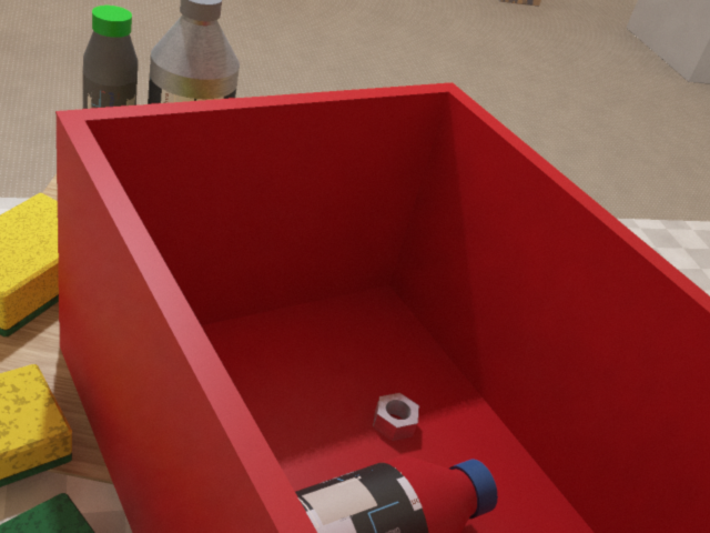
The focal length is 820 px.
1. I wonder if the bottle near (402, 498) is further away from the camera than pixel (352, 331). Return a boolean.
False
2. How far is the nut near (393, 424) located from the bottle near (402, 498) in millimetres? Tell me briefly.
It's about 99mm.
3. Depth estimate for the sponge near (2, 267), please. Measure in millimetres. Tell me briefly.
Close to 511mm.
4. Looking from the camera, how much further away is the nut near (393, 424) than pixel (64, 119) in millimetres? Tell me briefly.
My estimate is 93mm.
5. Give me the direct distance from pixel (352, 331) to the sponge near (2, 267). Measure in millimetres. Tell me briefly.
roughly 238mm
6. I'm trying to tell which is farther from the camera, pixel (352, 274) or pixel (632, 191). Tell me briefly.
My answer is pixel (632, 191).
